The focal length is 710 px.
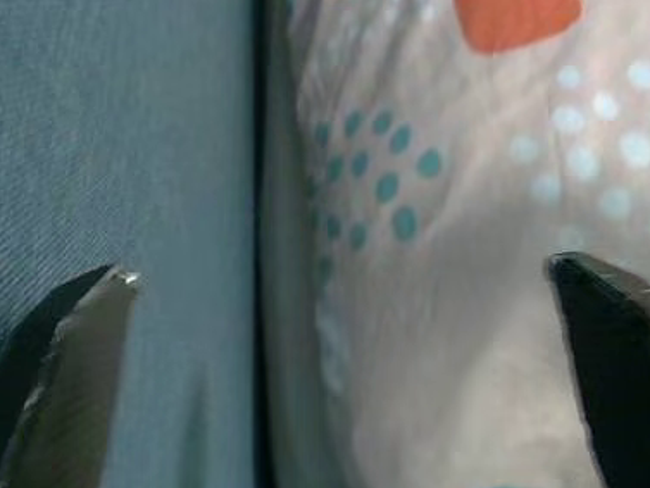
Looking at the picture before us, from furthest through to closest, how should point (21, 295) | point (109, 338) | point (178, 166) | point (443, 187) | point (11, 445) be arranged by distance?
point (443, 187), point (178, 166), point (21, 295), point (109, 338), point (11, 445)

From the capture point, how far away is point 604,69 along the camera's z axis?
309mm

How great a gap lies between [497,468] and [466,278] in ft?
0.244

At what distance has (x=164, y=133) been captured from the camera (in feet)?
0.698

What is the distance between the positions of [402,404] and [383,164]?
0.113 m

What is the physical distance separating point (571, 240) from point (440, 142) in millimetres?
76

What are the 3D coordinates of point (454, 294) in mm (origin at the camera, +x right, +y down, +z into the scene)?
(54, 21, 294)

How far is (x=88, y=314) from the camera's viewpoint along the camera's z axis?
0.086m

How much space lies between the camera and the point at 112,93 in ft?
0.542

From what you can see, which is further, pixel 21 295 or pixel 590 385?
pixel 21 295

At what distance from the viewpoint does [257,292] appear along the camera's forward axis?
44.0cm

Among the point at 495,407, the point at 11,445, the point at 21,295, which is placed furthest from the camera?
the point at 495,407

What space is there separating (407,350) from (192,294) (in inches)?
4.02

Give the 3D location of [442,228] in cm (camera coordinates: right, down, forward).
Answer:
(5.1, -0.7, 30.7)

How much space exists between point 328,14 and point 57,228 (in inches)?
11.73

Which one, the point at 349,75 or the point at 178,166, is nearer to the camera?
the point at 178,166

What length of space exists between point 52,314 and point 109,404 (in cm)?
1.7

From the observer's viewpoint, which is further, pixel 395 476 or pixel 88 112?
pixel 395 476

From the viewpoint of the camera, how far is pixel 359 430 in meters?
0.302

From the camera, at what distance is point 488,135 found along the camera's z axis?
0.312 metres

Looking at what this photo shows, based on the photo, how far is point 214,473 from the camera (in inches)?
10.27

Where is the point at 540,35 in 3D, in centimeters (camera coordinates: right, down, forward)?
(10.2, -9.8, 32.4)

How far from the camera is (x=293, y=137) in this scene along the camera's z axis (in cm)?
43.6
